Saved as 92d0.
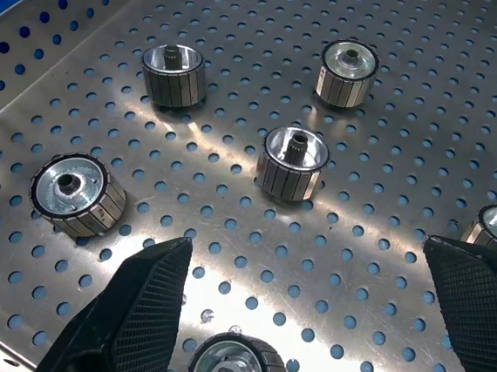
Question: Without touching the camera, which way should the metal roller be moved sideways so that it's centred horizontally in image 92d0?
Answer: Left.

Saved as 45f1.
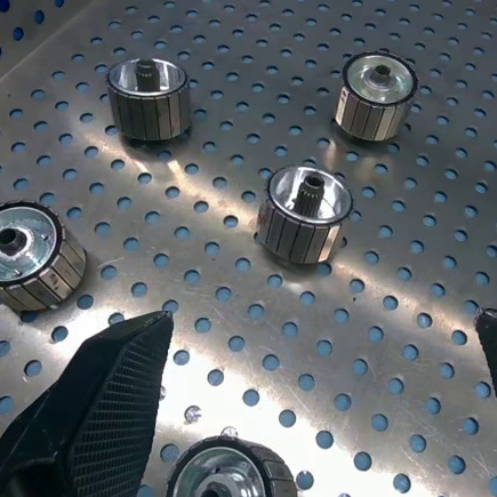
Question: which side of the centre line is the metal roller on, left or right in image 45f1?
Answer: Right.

